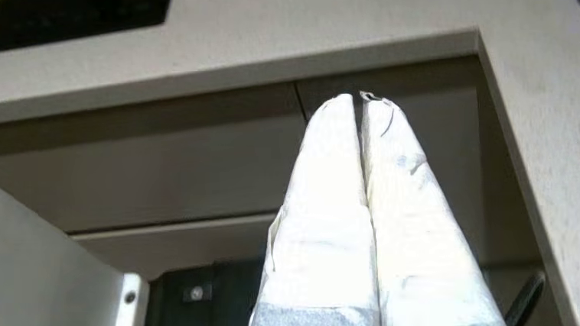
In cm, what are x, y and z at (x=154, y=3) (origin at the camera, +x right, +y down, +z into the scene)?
(-19.1, -22.6, 69.4)

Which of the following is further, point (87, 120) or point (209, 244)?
point (209, 244)

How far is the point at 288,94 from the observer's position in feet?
2.17

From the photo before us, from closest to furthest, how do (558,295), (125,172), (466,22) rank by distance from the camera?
(558,295) → (466,22) → (125,172)

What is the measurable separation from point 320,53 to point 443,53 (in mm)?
146

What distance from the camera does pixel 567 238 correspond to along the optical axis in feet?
1.28

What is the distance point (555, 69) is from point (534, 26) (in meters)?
0.07

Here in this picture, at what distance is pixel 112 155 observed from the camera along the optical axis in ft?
2.57

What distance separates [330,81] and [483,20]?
195 millimetres

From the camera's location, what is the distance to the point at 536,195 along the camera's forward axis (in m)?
0.42

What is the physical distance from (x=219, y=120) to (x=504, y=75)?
38.6 centimetres

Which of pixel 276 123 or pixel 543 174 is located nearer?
pixel 543 174

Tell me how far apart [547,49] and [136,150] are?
58.4 centimetres

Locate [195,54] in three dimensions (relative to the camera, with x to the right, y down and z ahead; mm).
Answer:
(-119, -137, 620)

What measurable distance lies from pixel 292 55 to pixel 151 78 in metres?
0.18

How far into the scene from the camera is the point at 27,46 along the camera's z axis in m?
0.71

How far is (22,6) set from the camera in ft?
2.54

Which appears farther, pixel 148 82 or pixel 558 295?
pixel 148 82

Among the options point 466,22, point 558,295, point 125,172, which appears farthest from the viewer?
point 125,172

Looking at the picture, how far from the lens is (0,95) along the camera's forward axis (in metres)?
0.66

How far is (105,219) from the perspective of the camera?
0.97m

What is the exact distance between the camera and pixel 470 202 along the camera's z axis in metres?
0.87

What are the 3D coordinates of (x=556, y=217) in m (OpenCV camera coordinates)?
(0.222, 0.046, 0.402)
